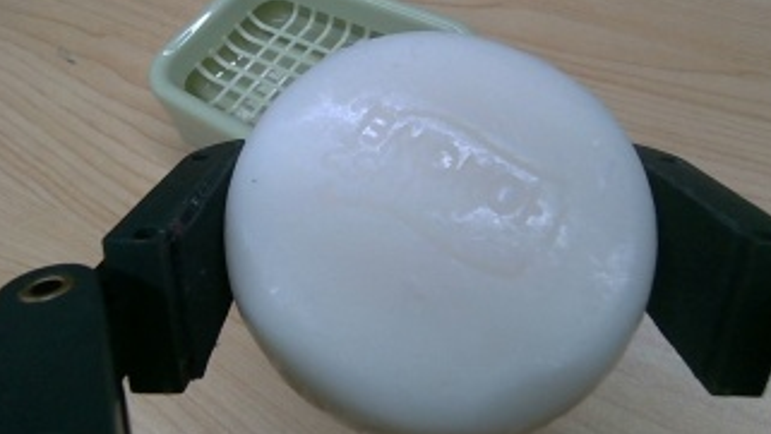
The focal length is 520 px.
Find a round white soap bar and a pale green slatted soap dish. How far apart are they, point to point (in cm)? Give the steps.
Round white soap bar: at (443, 224), depth ≈ 7.2 cm
Pale green slatted soap dish: at (287, 17), depth ≈ 24.6 cm
Offset across the image ≈ 9.2 cm
Depth offset = 24.6 − 7.2 = 17.4 cm
Straight-line distance = √(offset across the image² + depth offset²) = √(9.2² + 17.4²) = 19.7 cm
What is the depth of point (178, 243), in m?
0.068
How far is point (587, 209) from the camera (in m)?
0.073
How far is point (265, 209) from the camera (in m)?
0.076
